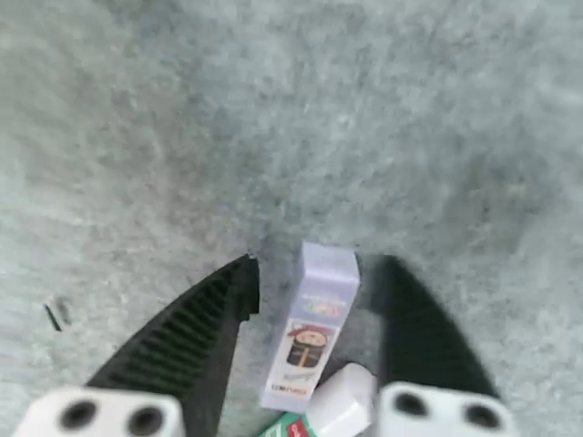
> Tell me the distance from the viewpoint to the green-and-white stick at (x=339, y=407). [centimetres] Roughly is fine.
14 centimetres
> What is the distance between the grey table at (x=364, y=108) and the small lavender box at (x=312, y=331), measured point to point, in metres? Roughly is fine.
0.06 metres
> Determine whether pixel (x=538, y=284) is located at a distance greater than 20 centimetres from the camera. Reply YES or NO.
NO
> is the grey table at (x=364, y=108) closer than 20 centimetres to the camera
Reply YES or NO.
YES
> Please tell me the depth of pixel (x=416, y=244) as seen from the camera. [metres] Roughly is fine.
0.12 metres
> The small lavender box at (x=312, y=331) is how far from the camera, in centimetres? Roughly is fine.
12 centimetres
